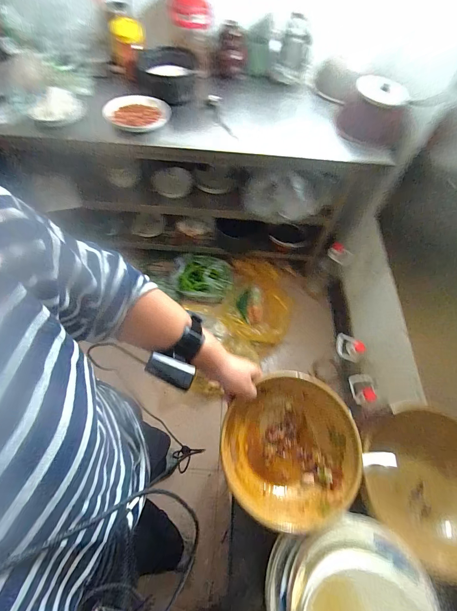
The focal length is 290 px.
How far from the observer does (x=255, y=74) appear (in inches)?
49.30

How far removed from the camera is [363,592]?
1.192ft

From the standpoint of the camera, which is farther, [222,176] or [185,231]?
[185,231]

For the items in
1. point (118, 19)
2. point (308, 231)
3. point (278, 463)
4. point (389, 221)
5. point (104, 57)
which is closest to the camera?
point (278, 463)

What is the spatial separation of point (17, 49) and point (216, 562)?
2.03m

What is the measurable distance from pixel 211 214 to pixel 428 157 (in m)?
0.90

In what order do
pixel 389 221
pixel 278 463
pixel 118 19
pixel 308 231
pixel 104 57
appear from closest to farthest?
pixel 278 463, pixel 118 19, pixel 104 57, pixel 389 221, pixel 308 231

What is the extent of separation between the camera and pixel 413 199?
1.21m

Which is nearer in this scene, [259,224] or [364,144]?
[364,144]

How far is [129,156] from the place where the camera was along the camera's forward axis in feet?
3.51

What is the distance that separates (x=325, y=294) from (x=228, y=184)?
2.651 ft

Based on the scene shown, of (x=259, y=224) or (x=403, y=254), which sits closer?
(x=403, y=254)

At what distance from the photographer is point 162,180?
129.4cm

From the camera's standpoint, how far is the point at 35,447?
0.652 feet

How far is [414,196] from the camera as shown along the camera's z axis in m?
1.20

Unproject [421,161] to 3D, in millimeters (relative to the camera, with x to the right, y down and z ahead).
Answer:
(742, -555, 1106)

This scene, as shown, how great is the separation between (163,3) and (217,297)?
1.19 meters

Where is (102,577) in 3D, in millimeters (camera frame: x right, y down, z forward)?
(-135, 291, 302)

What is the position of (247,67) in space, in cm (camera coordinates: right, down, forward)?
(8.2, -101.0, 123.1)

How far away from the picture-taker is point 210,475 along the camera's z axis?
49.09 inches

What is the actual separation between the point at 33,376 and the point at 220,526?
130.1cm

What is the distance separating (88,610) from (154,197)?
1347 mm

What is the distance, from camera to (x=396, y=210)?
1277mm
